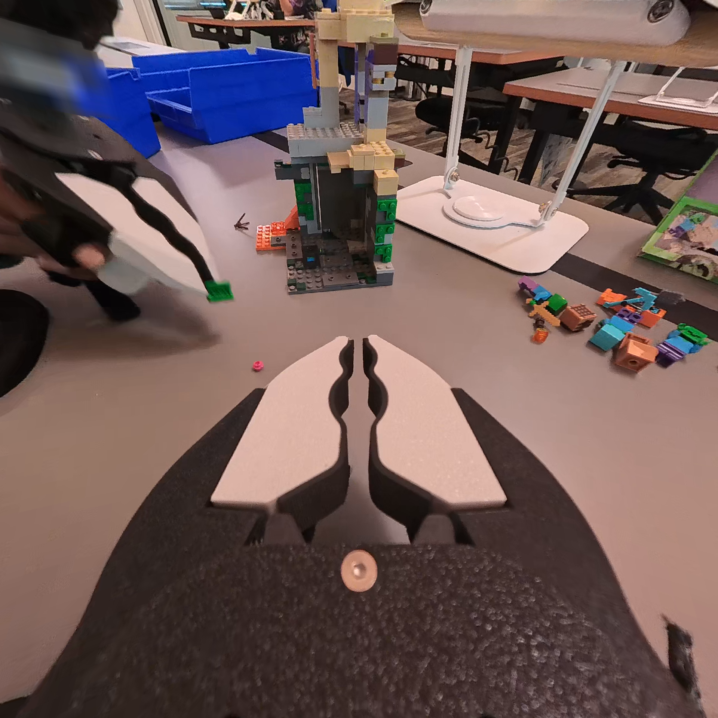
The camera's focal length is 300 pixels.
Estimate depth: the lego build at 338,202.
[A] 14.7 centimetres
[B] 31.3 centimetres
B

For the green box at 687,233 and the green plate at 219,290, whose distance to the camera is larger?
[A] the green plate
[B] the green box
B

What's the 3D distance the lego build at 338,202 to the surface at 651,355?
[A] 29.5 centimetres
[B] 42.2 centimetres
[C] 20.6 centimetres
A

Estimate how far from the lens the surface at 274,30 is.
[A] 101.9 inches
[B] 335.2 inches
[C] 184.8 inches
A

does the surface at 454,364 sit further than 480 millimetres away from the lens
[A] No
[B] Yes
A

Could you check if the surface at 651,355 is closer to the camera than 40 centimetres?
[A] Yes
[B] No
A

